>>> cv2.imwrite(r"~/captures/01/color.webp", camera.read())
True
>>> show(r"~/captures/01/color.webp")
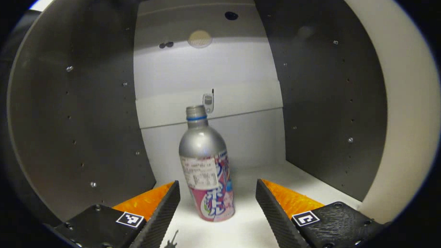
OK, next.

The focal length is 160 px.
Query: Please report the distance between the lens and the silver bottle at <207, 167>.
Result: 16.2 cm
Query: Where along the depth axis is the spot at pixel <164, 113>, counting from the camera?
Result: 30.9 cm
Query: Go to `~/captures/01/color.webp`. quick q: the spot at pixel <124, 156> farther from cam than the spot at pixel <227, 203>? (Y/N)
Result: Y
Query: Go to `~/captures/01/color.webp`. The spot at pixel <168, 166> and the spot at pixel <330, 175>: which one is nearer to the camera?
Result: the spot at pixel <330, 175>
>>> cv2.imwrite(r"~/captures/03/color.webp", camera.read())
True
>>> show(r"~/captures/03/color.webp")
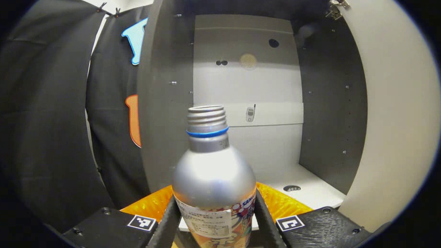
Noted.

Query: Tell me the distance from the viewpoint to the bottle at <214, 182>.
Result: 8.1 cm
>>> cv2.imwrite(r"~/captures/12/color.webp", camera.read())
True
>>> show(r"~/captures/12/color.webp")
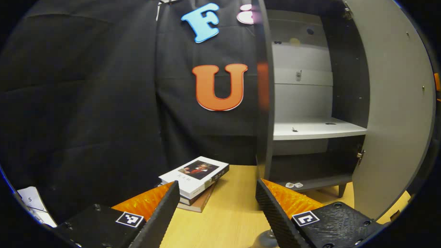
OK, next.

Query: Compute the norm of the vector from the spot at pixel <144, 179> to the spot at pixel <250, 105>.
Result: 79.1 cm
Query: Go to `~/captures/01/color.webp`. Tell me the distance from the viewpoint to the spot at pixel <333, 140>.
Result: 18.6 cm
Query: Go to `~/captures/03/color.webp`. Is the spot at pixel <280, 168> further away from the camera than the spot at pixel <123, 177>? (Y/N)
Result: N
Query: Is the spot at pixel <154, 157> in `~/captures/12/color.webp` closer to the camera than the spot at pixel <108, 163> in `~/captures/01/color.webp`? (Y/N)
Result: N
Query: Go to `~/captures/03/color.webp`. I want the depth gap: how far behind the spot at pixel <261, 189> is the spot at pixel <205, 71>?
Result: 29.4 cm
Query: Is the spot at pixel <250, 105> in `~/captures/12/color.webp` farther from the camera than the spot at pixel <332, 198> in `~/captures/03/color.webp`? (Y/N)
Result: Y
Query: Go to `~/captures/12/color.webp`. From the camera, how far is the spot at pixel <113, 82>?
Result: 58.2 cm
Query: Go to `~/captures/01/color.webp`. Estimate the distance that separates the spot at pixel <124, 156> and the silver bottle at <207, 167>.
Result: 17.1 cm
